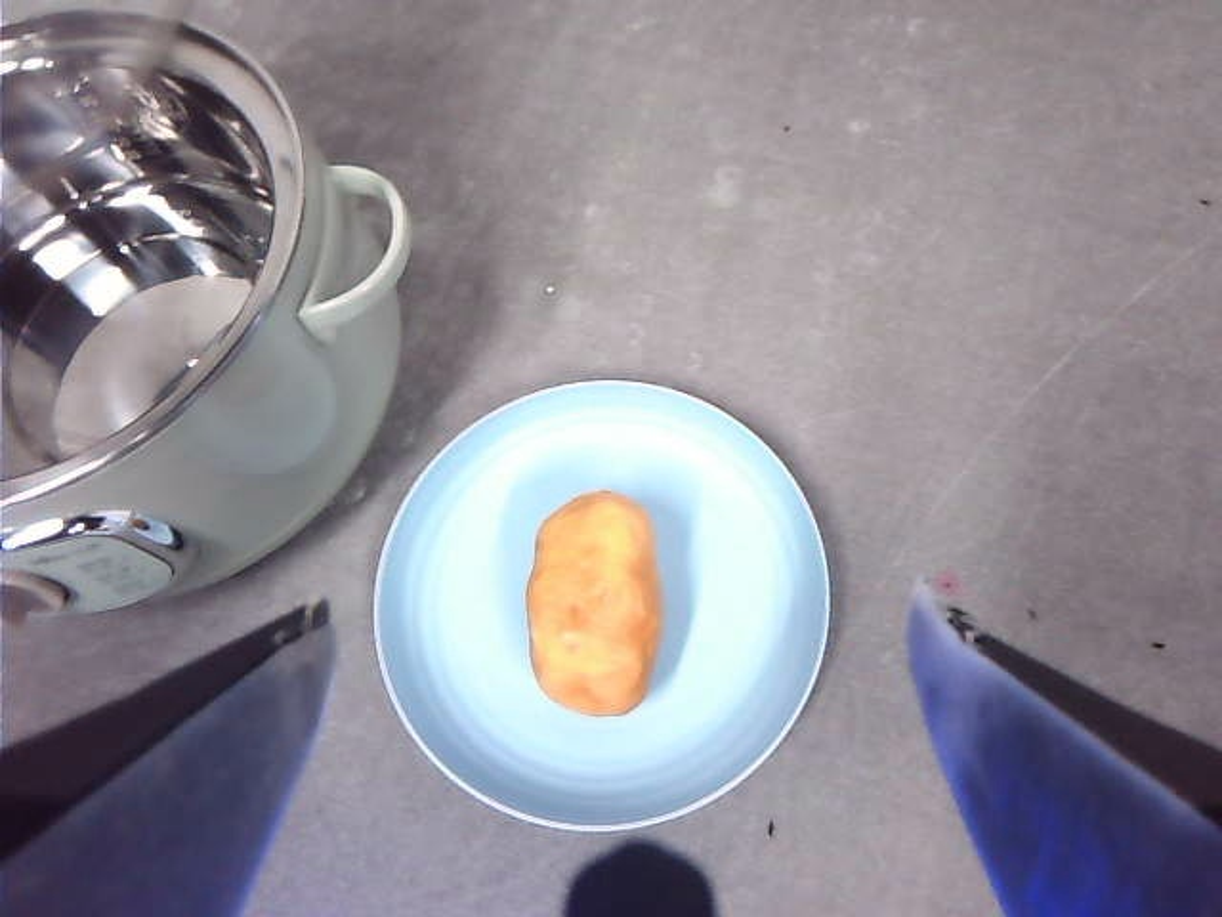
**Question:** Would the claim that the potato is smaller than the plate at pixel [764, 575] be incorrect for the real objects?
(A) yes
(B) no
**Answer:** (B) no

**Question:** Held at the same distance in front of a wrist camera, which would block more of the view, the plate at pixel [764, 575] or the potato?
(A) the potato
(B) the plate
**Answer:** (B) the plate

